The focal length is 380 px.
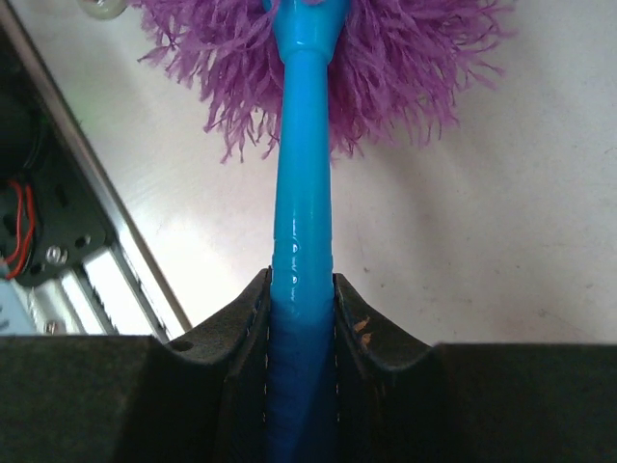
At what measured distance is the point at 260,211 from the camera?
10.22 inches

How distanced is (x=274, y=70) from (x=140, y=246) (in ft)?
0.542

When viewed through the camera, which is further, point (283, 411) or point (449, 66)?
point (449, 66)

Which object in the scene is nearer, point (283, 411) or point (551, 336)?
point (283, 411)

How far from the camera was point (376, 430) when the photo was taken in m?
0.060

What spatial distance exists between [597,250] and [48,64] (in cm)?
40.3

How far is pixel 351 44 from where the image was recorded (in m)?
0.151

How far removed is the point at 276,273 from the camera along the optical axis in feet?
0.374

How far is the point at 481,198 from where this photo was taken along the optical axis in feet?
0.838

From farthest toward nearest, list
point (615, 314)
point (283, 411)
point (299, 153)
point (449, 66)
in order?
point (615, 314) → point (449, 66) → point (299, 153) → point (283, 411)

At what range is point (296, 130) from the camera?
12.4 centimetres

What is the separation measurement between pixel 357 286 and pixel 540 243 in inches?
4.92

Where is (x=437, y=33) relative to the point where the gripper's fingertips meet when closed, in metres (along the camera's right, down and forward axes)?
(0.054, -0.098, 0.002)

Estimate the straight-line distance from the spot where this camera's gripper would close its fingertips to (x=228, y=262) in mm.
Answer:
120

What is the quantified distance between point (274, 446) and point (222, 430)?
0.136 feet

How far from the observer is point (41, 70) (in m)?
0.272

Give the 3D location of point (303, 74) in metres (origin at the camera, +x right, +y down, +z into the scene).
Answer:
(-0.001, -0.056, 0.132)

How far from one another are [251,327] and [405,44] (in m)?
0.125

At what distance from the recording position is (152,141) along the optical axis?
0.873ft

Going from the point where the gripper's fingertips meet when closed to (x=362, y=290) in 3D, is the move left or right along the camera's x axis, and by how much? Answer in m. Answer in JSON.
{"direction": "right", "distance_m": 0.038}

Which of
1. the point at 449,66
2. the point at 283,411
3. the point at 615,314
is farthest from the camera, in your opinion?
the point at 615,314

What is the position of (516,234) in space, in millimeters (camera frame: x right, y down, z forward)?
(139, 0, 253)

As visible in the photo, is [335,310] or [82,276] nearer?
[335,310]

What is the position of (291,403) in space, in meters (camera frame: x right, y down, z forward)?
(-0.004, 0.044, 0.099)

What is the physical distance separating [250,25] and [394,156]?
0.470ft

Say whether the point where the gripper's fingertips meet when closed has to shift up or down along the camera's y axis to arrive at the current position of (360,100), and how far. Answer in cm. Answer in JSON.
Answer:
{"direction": "up", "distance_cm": 7.4}

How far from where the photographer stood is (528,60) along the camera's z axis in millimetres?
262
